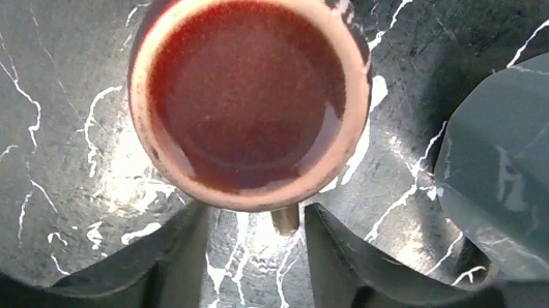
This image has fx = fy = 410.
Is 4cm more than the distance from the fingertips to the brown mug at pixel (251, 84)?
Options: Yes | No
No
